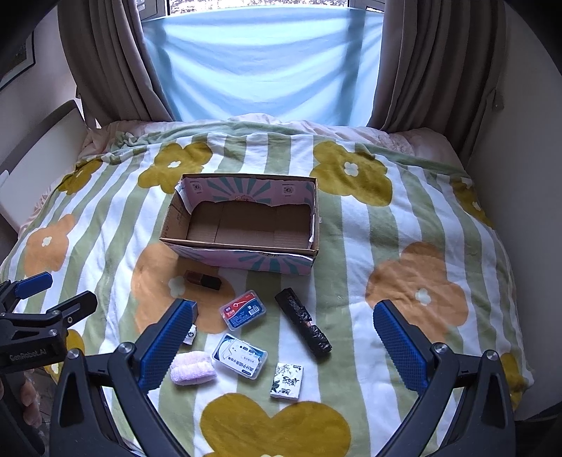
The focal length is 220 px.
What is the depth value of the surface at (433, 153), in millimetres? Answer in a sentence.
The camera is 699 mm from the surface at (433, 153).
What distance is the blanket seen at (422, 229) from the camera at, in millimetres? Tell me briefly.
481 mm, roughly.
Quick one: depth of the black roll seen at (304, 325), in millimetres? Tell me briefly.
Depth: 361 mm.
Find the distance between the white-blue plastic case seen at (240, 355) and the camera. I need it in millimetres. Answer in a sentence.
It's roughly 325 mm from the lens.
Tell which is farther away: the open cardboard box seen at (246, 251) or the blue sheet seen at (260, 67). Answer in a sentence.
The blue sheet is deeper.
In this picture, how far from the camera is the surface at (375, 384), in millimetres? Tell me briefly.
Around 304 mm.
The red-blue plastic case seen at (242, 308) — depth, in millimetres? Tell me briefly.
Approximately 388 mm.
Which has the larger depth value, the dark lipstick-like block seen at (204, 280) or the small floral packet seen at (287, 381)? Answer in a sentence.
My answer is the dark lipstick-like block.
